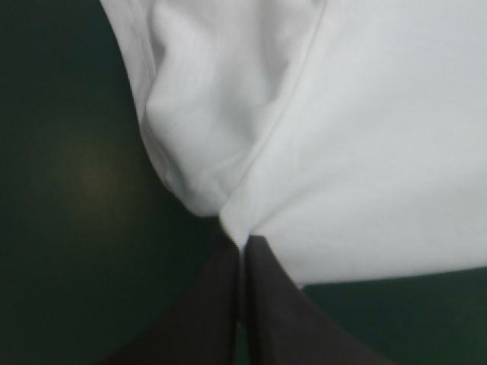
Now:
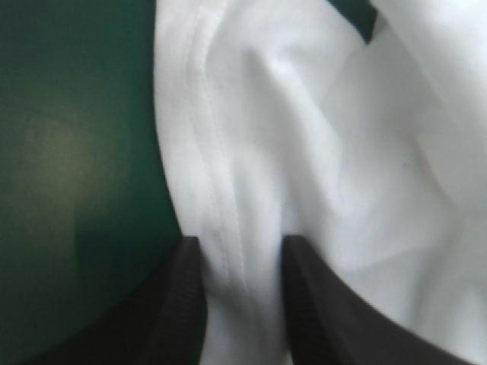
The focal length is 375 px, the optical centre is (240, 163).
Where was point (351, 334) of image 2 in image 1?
on the gripper
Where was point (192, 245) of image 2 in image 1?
on the gripper
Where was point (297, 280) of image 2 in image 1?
on the gripper
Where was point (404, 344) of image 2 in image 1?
on the gripper
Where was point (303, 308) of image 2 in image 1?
on the gripper
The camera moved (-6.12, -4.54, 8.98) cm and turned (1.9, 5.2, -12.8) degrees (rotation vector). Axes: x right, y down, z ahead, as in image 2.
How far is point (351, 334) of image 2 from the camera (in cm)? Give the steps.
In image 1: it moves with the camera, so can't triangulate
Depth by eye ≈ 6.8 cm
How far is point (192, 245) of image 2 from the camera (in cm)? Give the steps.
In image 1: it moves with the camera, so can't triangulate
Depth by eye ≈ 10.7 cm
